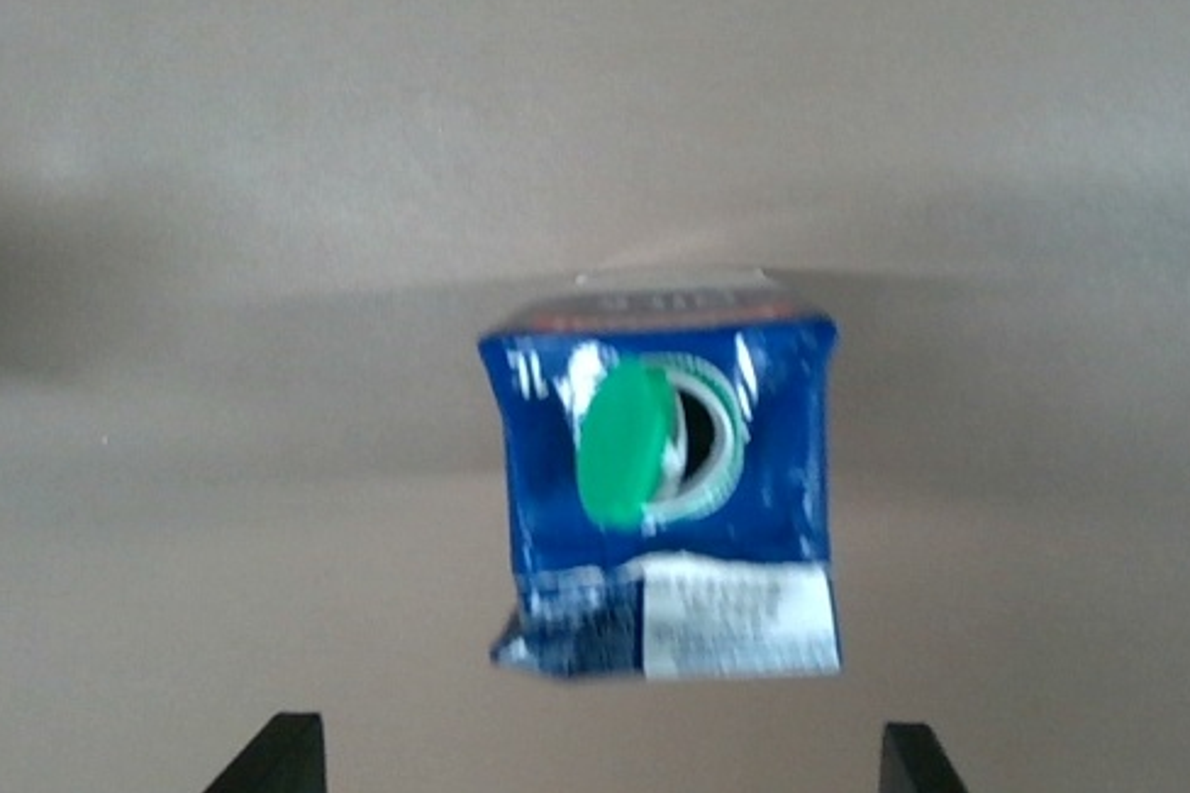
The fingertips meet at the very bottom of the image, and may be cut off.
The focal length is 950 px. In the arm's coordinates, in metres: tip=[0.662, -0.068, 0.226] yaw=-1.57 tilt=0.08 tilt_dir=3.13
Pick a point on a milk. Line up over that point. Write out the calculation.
Milk: at (664, 503)
Going straight down, the gripper lands at: (639, 473)
Offset right in the image ≈ 0.011 m
Offset up in the image ≈ 0.041 m (measured parallel to the ground, though from here the point appears below the landing spot)
Image right, in the arm's axes = (cos(yaw), sin(yaw)) = (cos(-1.57), sin(-1.57)) = (0.001, -1.000)
Image up, in the arm's axes = (-sin(yaw), cos(yaw)) = (1.000, 0.001)
Move = offset right × image right + offset up × image up = 0.011 × (0.001, -1.000) + 0.041 × (1.000, 0.001) = (0.041, -0.011) m
Goal = tip + move = (0.662, -0.068) + (0.041, -0.011) = (0.703, -0.079) m
Distance to move = √(0.041² + (-0.011)²) = 0.042 m
Lined up already (within 0.02 m)? 0.042 ≥ 0.02, so no
